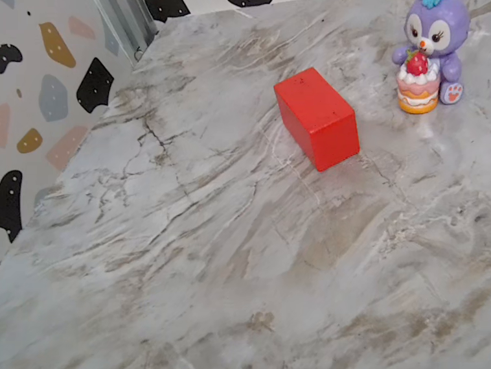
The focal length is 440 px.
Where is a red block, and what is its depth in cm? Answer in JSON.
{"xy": [319, 117], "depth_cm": 24.6}
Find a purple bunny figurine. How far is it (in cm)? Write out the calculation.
Pixel: (435, 30)
Edges: (408, 13), (469, 18)
Size in pixels = sqrt((469 - 408)**2 + (18 - 13)**2) = 61 px
True size ~ 3.4 cm
Depth = focal length * true size / size in pixels = 440 * 3.4 / 61 = 24.5 cm
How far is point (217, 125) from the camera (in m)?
0.312
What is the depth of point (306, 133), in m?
0.245
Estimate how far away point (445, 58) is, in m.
0.254
